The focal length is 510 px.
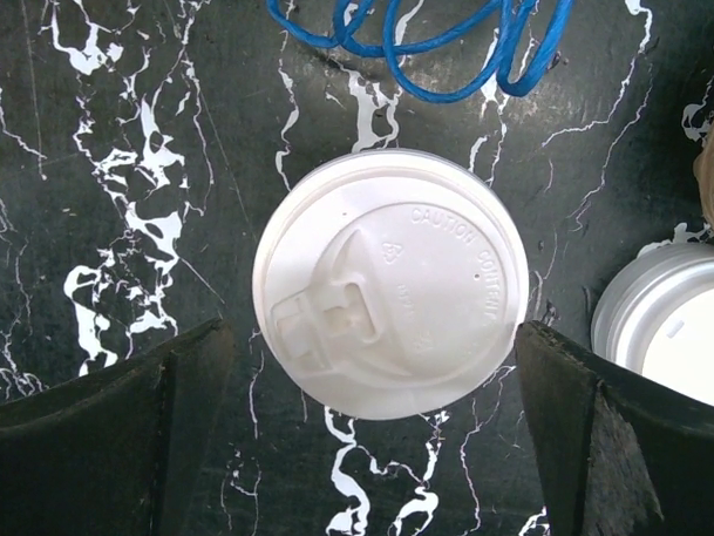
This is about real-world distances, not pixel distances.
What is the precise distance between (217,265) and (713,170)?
22.4cm

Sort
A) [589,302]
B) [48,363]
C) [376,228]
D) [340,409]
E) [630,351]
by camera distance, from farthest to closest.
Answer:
[48,363], [589,302], [630,351], [340,409], [376,228]

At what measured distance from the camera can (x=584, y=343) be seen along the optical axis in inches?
10.33

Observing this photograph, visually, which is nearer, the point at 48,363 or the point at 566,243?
the point at 566,243

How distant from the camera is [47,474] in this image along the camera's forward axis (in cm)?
7.4

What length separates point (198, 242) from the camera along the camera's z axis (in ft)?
0.85

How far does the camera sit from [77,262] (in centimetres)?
26.6

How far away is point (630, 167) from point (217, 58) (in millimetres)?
200

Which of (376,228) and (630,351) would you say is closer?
(376,228)

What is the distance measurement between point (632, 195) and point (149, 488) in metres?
0.24

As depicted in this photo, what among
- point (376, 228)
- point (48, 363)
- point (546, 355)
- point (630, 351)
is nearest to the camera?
point (546, 355)

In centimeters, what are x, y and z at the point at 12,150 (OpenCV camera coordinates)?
(-16.3, -5.5, 25.2)

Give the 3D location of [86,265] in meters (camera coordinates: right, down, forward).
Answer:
(-0.136, -0.001, 0.267)

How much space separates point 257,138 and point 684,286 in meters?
0.21

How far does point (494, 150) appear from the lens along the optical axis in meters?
0.24

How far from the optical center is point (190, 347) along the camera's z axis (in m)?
0.12

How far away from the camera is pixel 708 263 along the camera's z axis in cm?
21.8

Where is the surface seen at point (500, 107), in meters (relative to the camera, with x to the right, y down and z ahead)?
(0.067, -0.075, 0.232)

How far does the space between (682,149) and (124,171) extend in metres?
0.27

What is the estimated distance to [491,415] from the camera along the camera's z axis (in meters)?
0.28

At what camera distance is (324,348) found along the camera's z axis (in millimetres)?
159

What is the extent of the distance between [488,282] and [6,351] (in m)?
0.26

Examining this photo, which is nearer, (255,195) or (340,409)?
(340,409)
